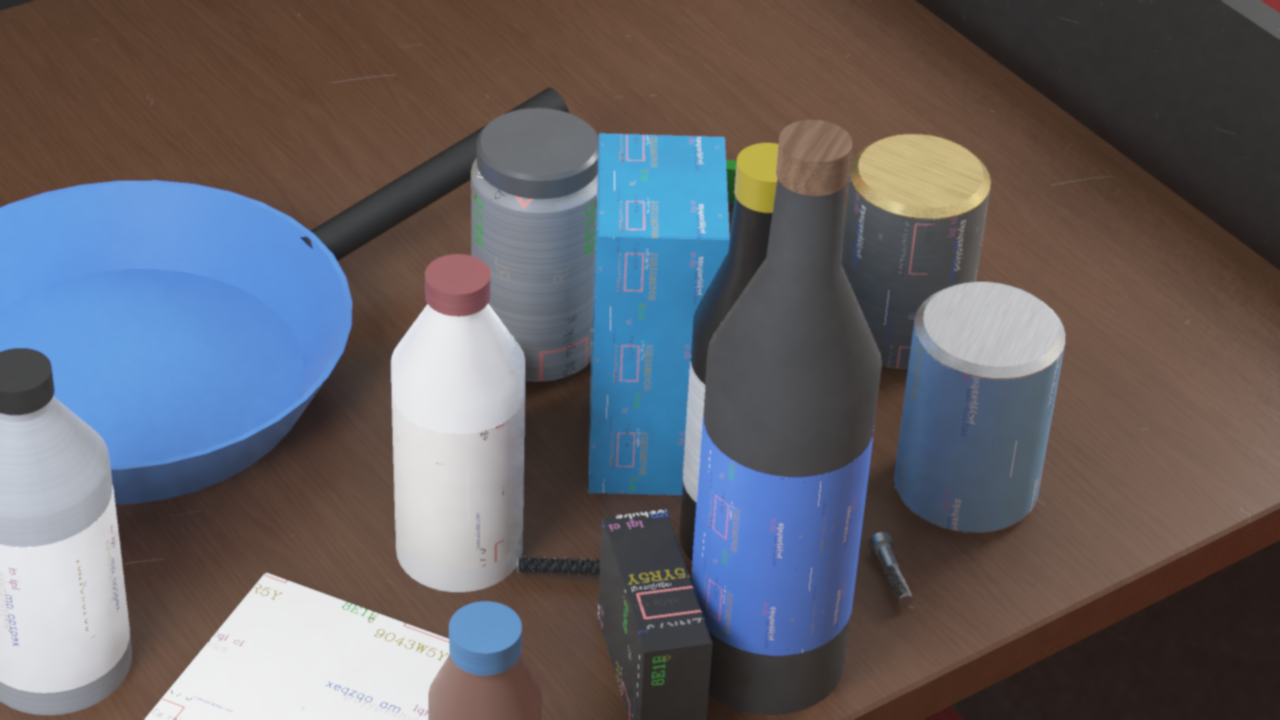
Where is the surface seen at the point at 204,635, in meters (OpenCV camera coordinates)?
(-0.208, 0.132, 1.289)

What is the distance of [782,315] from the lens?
113.4 centimetres

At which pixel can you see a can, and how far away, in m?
(978, 406), 1.306 m

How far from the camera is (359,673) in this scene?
1.254 meters

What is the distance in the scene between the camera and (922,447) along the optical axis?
4.399 ft

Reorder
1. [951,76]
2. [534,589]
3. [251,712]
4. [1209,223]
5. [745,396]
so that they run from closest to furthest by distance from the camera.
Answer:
[745,396], [251,712], [534,589], [1209,223], [951,76]

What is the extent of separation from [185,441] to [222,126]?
0.951 ft

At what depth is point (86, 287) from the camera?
58.45 inches

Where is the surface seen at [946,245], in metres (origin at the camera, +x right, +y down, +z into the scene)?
(0.160, -0.060, 1.406)

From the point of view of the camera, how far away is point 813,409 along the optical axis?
1145 mm

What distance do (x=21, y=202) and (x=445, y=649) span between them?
0.391 m

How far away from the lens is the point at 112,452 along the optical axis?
1381 millimetres

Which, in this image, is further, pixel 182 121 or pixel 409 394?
pixel 182 121

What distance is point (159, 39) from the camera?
66.34 inches

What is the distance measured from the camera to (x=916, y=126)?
5.390 ft

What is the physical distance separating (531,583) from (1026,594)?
0.802 ft

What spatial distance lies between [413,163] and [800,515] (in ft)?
1.622

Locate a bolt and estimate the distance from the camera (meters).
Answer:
[890, 566], 1.331 meters

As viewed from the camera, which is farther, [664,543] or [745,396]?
[664,543]
